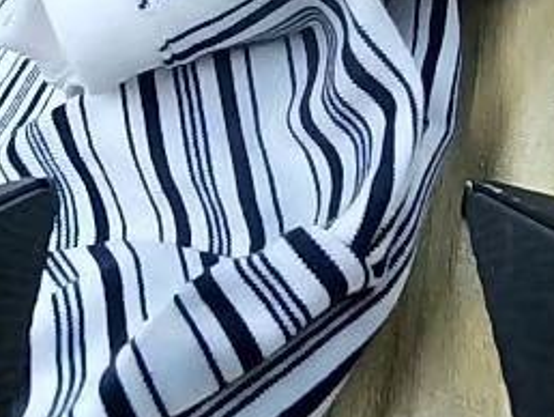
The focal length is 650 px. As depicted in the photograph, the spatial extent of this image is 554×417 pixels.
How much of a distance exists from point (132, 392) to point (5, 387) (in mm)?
25

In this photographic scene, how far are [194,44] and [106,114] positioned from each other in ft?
0.089

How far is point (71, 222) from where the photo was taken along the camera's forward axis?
0.501 feet

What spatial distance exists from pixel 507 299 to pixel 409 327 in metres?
0.046

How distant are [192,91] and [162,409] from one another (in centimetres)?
6.7

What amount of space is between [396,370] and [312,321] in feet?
0.091

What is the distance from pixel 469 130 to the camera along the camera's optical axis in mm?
152

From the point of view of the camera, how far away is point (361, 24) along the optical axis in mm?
123

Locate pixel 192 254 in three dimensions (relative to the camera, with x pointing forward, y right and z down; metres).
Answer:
(0.140, -0.018, 0.010)

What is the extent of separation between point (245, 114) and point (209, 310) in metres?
0.049

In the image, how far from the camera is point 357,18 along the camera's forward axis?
12.3 centimetres

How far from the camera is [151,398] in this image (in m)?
0.104

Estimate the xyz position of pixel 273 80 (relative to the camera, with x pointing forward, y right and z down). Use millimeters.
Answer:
(139, -1, -28)

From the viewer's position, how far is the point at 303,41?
138 millimetres

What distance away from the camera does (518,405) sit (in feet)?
0.278

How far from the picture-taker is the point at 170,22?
12.6cm

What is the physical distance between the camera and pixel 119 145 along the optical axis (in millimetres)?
143

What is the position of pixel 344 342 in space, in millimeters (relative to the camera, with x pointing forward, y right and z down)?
(115, 12, 23)
